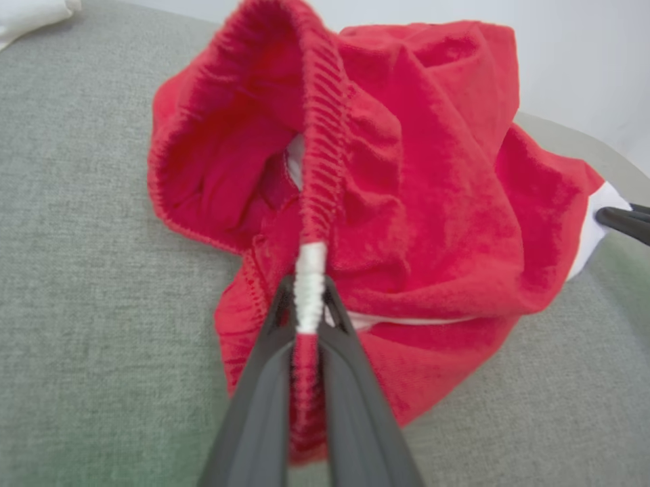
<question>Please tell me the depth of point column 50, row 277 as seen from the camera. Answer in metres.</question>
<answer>~0.095m</answer>
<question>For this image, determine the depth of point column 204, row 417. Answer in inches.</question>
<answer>~3.5in</answer>
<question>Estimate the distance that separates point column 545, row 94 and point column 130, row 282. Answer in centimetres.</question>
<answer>~84.1cm</answer>
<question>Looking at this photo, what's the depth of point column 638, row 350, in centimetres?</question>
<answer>~17.6cm</answer>
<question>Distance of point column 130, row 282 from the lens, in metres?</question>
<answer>~0.103m</answer>
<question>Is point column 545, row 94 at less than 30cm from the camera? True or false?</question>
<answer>false</answer>
